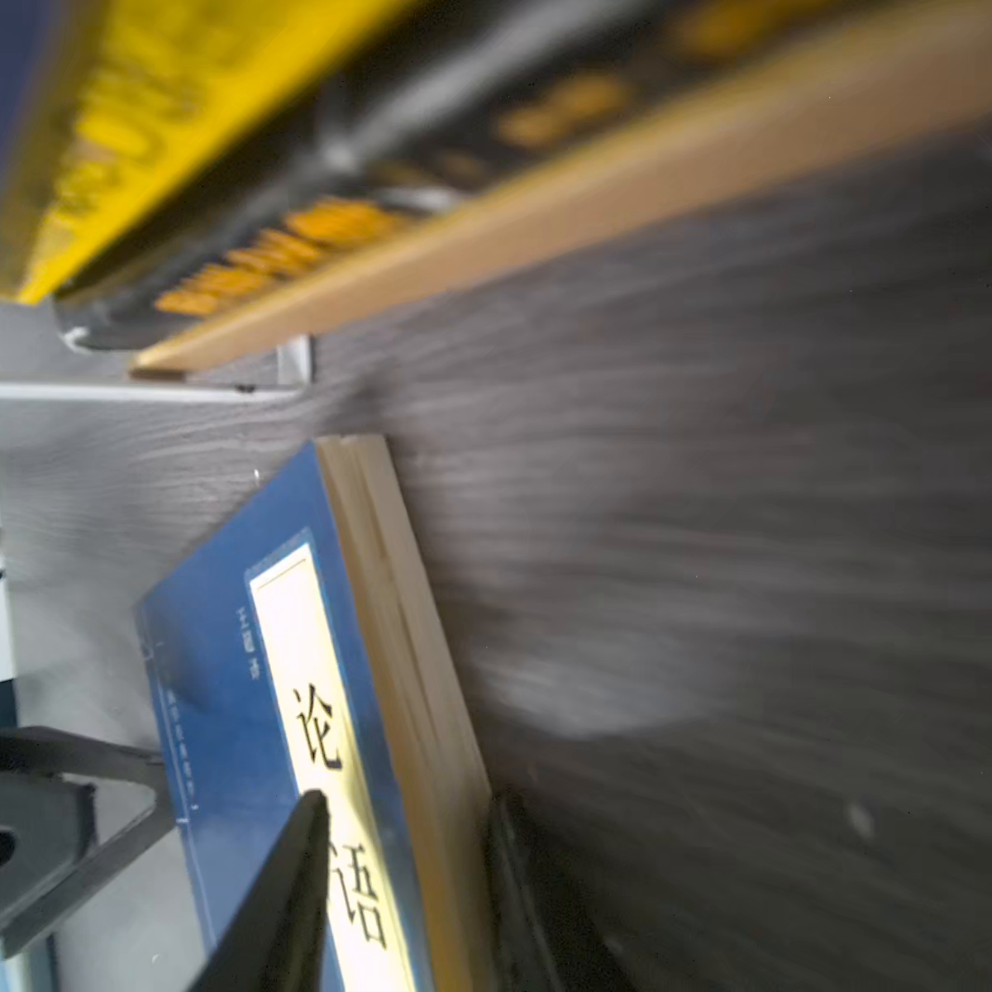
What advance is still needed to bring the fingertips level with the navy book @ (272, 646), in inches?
1.2 inches.
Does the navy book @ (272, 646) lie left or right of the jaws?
Left.
